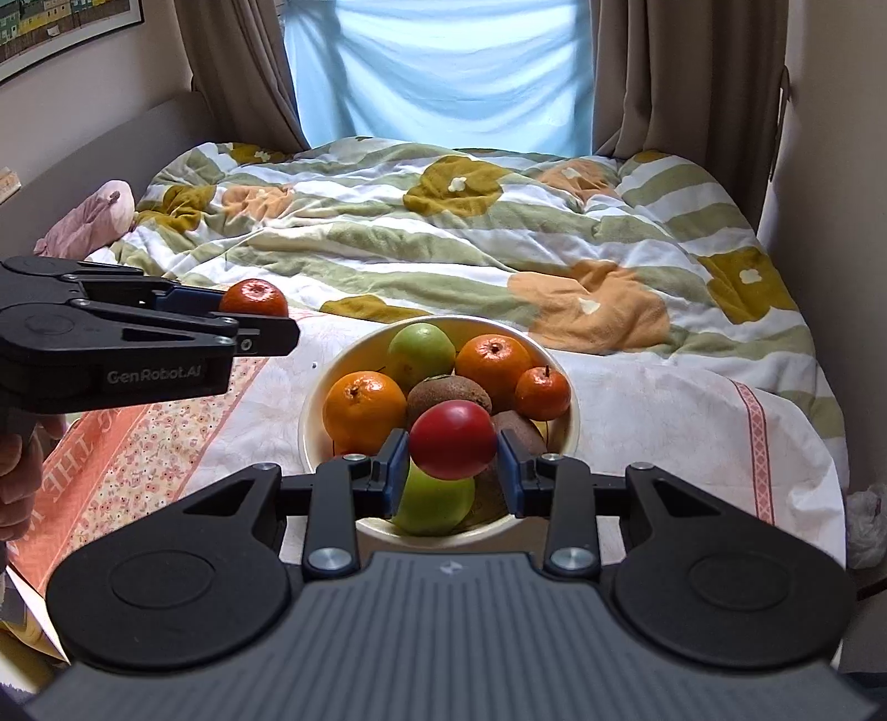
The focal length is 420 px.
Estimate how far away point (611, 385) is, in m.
0.333
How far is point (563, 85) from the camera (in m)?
1.182
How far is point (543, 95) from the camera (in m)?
1.229
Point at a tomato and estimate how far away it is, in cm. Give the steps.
Pixel: (454, 436)
Opposite edges: (440, 403), (463, 478)
Apparent span = sqrt((463 - 440)^2 + (478 - 403)^2) = 78 px
Physical span: about 2.7 cm
Distance from the camera = focal length * physical span / apparent span = 420 * 2.7 / 78 = 14.5 cm
